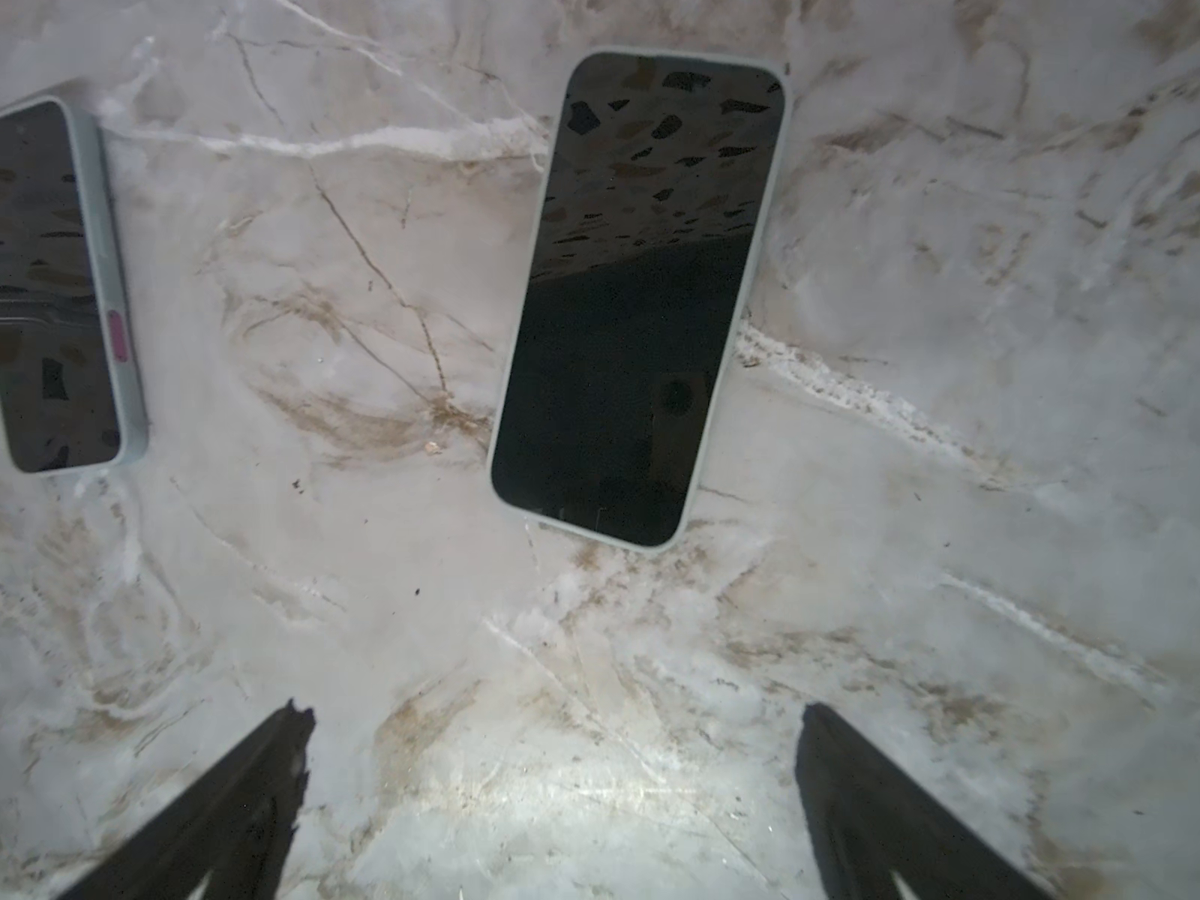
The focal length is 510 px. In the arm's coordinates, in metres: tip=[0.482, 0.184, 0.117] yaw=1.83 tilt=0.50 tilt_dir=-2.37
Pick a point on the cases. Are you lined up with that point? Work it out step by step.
Cases: pixel (106, 232)
Where the gripper would land: (615, 580)
Error right in the picture ~ -0.221 m
Error up in the picture ~ 0.133 m
Picture right, in the arm's axes = (cos(yaw), sin(yaw)) = (cos(1.83), sin(1.83)) = (-0.256, 0.967)
Picture up, in the arm's axes = (-sin(yaw), cos(yaw)) = (-0.967, -0.256)
Move = error right * picture right + error up * picture up = -0.221 * (-0.256, 0.967) + 0.133 * (-0.967, -0.256) = (-0.072, -0.248) m
New position = tip + move = (0.482, 0.184) + (-0.072, -0.248) = (0.410, -0.064) m
Length of the move = sqrt((-0.072)**2 + (-0.248)**2) = 0.258 m
Lined up (within 0.02 m)? 0.258 >= 0.02, so no
